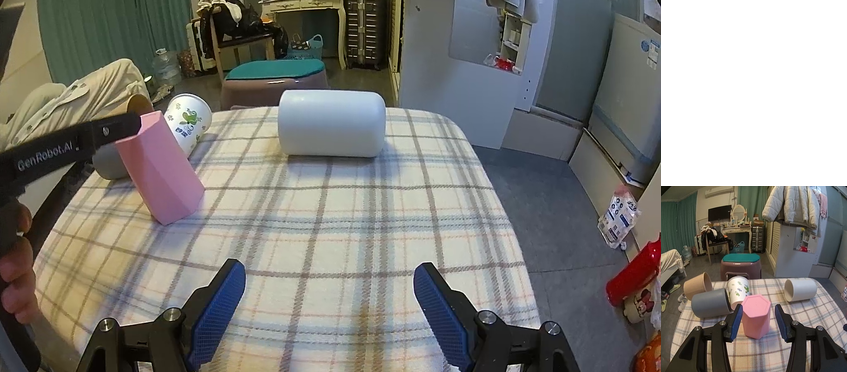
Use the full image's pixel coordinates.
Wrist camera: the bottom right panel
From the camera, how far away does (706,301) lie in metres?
0.188

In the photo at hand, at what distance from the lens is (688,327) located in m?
0.176

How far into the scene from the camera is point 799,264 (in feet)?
3.853

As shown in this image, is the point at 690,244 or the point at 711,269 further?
the point at 690,244

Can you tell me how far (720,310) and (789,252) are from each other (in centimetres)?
112.8

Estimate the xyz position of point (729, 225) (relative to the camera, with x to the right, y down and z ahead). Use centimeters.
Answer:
(-66.4, -142.3, 198.2)

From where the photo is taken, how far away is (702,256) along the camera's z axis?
2238 mm

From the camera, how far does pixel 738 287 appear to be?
0.235 meters

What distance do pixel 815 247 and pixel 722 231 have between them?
2066mm

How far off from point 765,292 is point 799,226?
3.292 feet

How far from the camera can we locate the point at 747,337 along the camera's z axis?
17.5 cm

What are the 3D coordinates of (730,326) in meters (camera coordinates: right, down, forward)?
(-0.022, 0.043, 0.070)

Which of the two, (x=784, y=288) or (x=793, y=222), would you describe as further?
(x=793, y=222)

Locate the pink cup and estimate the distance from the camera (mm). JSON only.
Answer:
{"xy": [756, 315], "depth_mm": 128}

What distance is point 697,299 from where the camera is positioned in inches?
7.31

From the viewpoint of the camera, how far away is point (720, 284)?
1.123 feet

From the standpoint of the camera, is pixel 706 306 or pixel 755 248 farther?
pixel 755 248

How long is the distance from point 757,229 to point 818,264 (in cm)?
154.9
